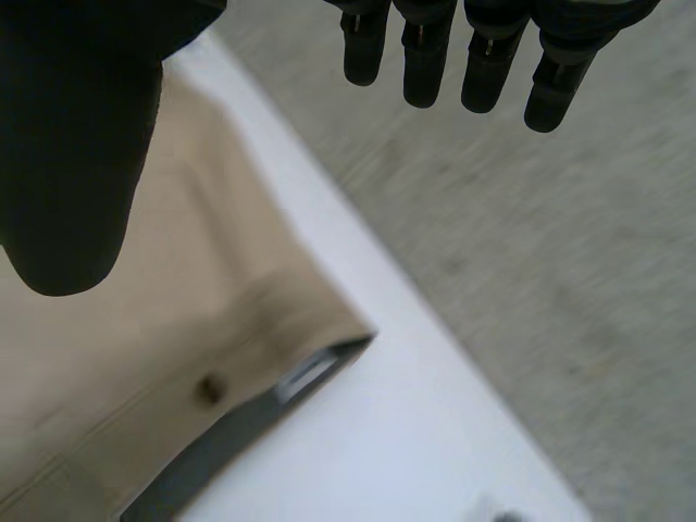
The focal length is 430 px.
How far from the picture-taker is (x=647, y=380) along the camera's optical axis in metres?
0.509

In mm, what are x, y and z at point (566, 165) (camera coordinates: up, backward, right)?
(113, -524, 273)

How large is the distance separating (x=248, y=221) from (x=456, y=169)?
0.330m

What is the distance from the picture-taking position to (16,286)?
0.246 metres

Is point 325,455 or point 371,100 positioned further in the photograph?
point 371,100

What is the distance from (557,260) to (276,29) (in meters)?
0.564

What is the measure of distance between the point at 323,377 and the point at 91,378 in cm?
18.3

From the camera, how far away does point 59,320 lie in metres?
0.250

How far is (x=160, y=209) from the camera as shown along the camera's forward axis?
354mm

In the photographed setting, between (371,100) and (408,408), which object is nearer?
(408,408)

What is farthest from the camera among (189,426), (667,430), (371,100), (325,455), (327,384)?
(371,100)

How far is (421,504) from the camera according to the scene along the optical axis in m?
0.351

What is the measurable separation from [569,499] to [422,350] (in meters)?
0.277

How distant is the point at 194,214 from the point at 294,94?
41.2 centimetres

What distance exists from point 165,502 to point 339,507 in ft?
0.403

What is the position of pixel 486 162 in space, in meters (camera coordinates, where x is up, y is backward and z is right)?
(0.126, -0.570, 0.190)

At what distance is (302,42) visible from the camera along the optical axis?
68.4 centimetres

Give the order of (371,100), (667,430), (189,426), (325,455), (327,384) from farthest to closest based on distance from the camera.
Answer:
(371,100)
(667,430)
(327,384)
(325,455)
(189,426)

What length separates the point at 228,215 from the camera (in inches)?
14.88

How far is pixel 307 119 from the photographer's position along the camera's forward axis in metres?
0.699

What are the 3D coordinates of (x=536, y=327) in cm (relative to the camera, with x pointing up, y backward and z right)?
(-9.3, -56.4, 25.5)

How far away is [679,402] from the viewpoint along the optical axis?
19.56 inches

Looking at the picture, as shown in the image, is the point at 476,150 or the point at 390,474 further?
the point at 476,150
